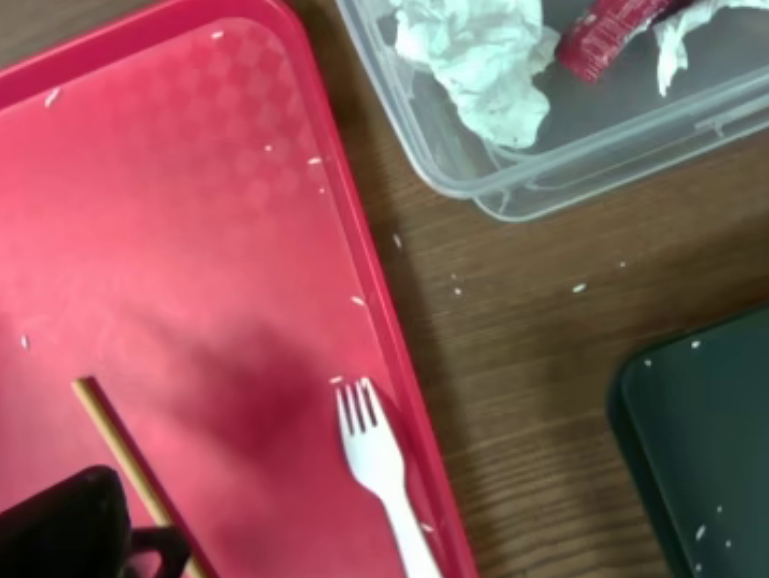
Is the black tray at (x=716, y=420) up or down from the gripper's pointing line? down
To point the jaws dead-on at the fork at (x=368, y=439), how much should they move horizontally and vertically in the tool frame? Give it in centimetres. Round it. left: 4 cm / down: 15 cm
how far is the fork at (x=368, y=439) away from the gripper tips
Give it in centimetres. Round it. 25 cm
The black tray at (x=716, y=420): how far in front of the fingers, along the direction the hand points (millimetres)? 182 mm
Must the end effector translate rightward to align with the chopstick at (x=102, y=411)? nope
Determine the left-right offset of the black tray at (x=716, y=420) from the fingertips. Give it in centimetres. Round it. right: 11 cm
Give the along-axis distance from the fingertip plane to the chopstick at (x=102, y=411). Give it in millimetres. 207 mm
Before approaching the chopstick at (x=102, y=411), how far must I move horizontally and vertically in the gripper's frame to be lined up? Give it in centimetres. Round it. left: 18 cm / down: 15 cm
